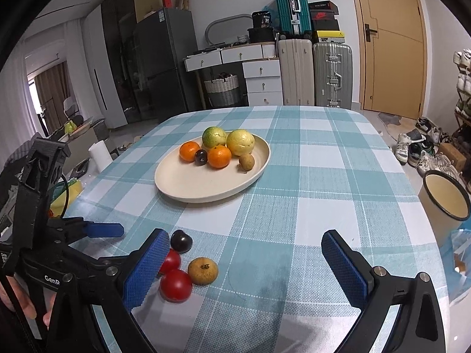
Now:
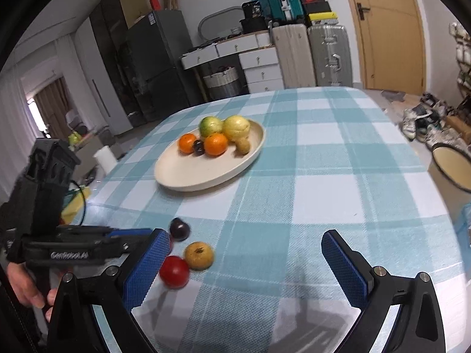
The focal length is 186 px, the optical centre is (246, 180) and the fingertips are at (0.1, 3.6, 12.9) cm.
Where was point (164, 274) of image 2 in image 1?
[166, 286]
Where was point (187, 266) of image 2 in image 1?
[190, 281]
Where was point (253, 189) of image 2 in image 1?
[257, 207]
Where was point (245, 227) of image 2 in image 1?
[249, 244]
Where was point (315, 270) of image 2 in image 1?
[315, 290]
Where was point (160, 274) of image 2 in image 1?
[161, 286]
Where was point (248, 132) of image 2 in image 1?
[252, 148]
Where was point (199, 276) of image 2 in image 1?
[202, 290]
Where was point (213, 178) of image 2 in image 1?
[218, 193]
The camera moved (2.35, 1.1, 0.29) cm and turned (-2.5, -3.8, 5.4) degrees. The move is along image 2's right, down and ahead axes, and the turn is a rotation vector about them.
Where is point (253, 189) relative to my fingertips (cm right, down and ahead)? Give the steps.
Match in image 1: (257, 207)
Lens distortion: small
With the camera's turn undone = (257, 207) rotated by (2.5, 3.8, -5.4) degrees = (271, 197)
Disparity in x = 271 - 253 = 18 px
Pixels from centre = 271 - 246 = 25 px
Depth = (focal length * move right - pixels from centre * move ahead) / disparity = (186 * 2.35 - 25 * 0.29) / 18 = (437.1 - 7.25) / 18 = 429.85 / 18 = 23.9 cm
Right of the camera = (x - centre x) * depth / focal length = (253 - 246) * 23.9 / 186 = 0.9 cm
Down from the camera = (y - centre y) * depth / focal length = (189 - 180) * 23.9 / 186 = 1.2 cm
From the fingertips = (right, down, depth) - fingertips = (0.9, 1.2, 23.9) - (0.1, 3.6, 12.9) = (0.8, -2.4, 11.0) cm
Between the fingers? no
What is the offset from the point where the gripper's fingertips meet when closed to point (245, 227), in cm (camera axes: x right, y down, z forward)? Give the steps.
Match in image 1: (249, 244)
Lens distortion: small
With the camera's turn undone = (249, 244) rotated by (2.5, 3.8, -5.4) degrees = (267, 234)
Disparity in x = 267 - 245 = 22 px
Pixels from centre = 267 - 246 = 21 px
Depth = (focal length * move right - pixels from centre * move ahead) / disparity = (186 * 2.35 - 21 * 0.29) / 22 = (437.1 - 6.09) / 22 = 431.01 / 22 = 19.6 cm
Right of the camera = (x - centre x) * depth / focal length = (245 - 246) * 19.6 / 186 = -0.1 cm
Down from the camera = (y - centre y) * depth / focal length = (227 - 180) * 19.6 / 186 = 5.0 cm
From the fingertips = (right, down, depth) - fingertips = (-0.1, 5.0, 19.6) - (0.1, 3.6, 12.9) = (-0.2, 1.4, 6.7) cm
Between the fingers? no
